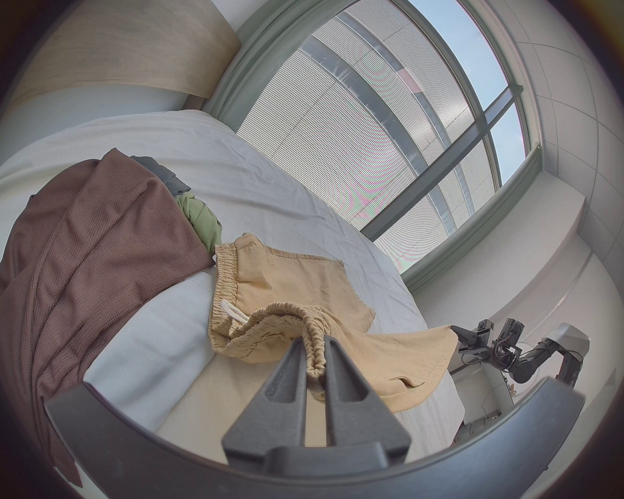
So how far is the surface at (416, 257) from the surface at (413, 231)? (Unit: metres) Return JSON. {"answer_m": 0.36}
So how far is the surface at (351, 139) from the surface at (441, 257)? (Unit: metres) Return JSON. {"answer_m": 1.51}
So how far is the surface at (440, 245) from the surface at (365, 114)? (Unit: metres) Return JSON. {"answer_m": 1.46}
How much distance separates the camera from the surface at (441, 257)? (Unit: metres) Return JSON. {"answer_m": 1.56}
